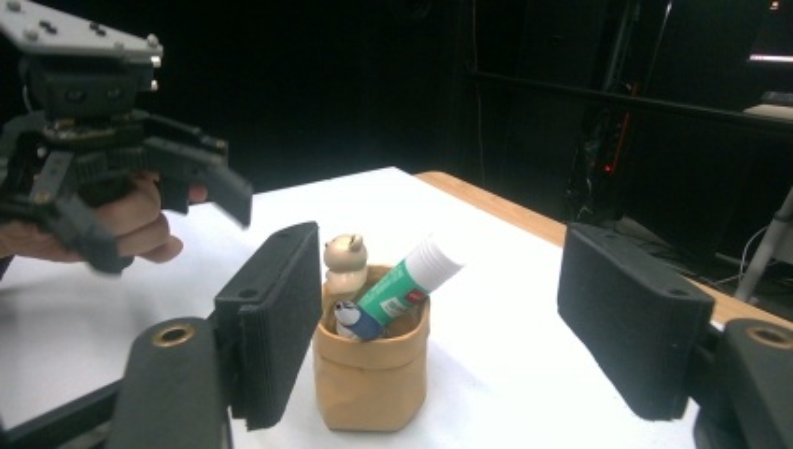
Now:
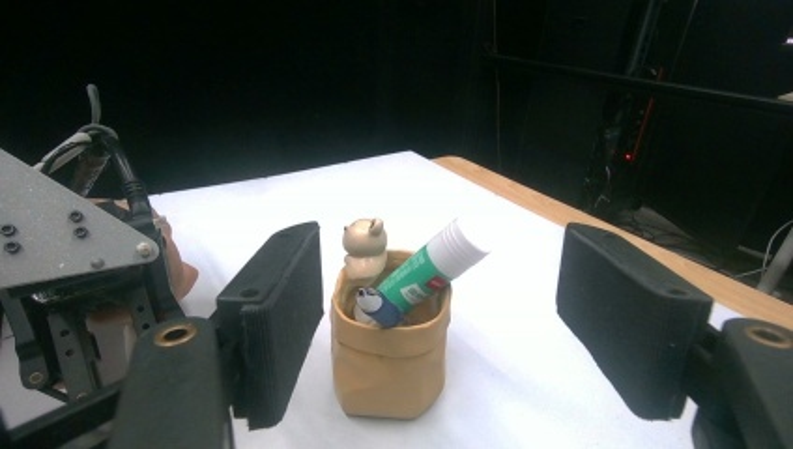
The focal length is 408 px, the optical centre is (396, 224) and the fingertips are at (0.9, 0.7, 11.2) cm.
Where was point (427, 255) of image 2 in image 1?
[405, 269]
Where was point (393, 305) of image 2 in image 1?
[372, 319]
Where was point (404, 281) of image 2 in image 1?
[384, 295]
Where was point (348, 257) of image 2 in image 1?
[329, 272]
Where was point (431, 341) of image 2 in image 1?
[411, 353]
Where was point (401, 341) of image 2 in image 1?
[381, 353]
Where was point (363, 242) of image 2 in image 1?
[343, 257]
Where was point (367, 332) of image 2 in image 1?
[347, 345]
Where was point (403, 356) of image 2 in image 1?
[383, 368]
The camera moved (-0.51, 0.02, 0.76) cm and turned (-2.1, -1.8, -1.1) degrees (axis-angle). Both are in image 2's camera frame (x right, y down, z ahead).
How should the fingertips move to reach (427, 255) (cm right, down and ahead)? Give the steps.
In image 1: (405, 269)
Lens distortion: small
With the camera's turn undone = (405, 269) rotated by (2.1, 1.8, 1.1) degrees = (417, 254)
Disparity in x = 417 - 427 = -10 px
Pixels from centre = 417 - 396 = 21 px
Depth = (focal length · move right - pixels from centre · move ahead) / disparity = (408 · (-0.51) - 21 · 0.76) / (-10) = (-208.08 - 15.96) / (-10) = -224.04 / (-10) = 22.4 cm
Right of the camera = (x - centre x) · depth / focal length = (427 - 396) · 22.4 / 408 = 1.7 cm
Down from the camera = (y - centre y) · depth / focal length = (255 - 224) · 22.4 / 408 = 1.7 cm
From the fingertips = (right, down, depth) - fingertips = (1.7, 1.7, 22.4) - (0.9, 0.7, 11.2) = (0.8, 1.0, 11.2) cm
Between the fingers? no
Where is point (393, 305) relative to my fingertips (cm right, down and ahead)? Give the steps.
In image 1: (372, 319)
Lens distortion: small
With the camera's turn undone = (372, 319) rotated by (2.1, 1.8, 1.1) degrees = (383, 303)
Disparity in x = 383 - 393 = -10 px
Pixels from centre = 383 - 396 = -13 px
Depth = (focal length · move right - pixels from centre · move ahead) / disparity = (408 · (-0.51) - (-13) · 0.76) / (-10) = (-208.08 - (-9.88)) / (-10) = -198.2 / (-10) = 19.8 cm
Right of the camera = (x - centre x) · depth / focal length = (393 - 396) · 19.8 / 408 = -0.1 cm
Down from the camera = (y - centre y) · depth / focal length = (305 - 224) · 19.8 / 408 = 3.9 cm
From the fingertips = (right, down, depth) - fingertips = (-0.1, 3.9, 19.8) - (0.9, 0.7, 11.2) = (-1.0, 3.2, 8.6) cm
Between the fingers? no
